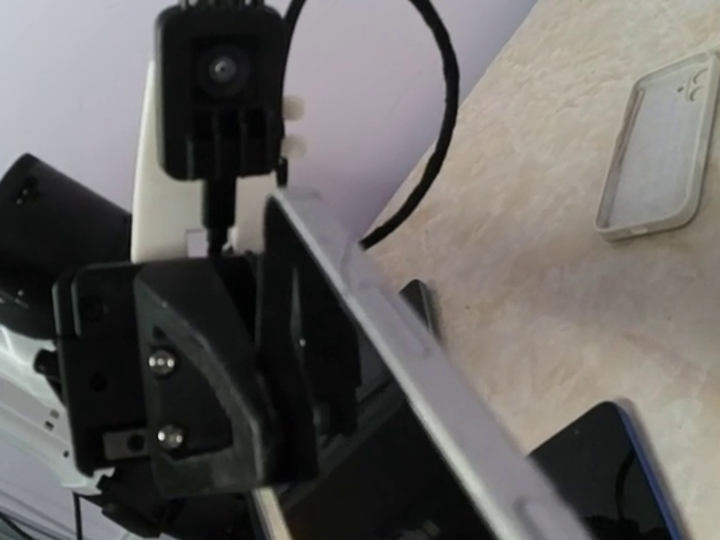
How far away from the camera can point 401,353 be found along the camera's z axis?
7.9cm

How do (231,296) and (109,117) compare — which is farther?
(109,117)

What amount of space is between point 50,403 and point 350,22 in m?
0.56

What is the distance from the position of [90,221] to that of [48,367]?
0.305ft

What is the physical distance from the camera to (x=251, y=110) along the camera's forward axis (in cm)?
18.7

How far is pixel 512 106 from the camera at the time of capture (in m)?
0.66

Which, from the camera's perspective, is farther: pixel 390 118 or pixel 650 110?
pixel 390 118

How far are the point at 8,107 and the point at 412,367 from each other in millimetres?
710

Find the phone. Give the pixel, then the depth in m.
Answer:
(467,430), 0.067 m

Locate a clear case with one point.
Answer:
(661, 149)

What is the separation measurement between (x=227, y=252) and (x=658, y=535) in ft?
0.77

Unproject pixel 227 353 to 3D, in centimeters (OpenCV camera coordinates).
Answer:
(-2.9, 1.8, 14.7)

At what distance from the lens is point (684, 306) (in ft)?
1.19

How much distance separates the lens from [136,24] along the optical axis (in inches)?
26.36

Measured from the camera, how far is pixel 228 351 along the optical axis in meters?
0.15

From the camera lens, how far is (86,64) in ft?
2.19

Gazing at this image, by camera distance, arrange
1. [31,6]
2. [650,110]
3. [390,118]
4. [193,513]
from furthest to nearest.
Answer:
[390,118] → [31,6] → [193,513] → [650,110]

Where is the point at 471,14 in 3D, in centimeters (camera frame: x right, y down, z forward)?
(13.3, -30.5, 78.5)

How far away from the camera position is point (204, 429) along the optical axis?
179mm
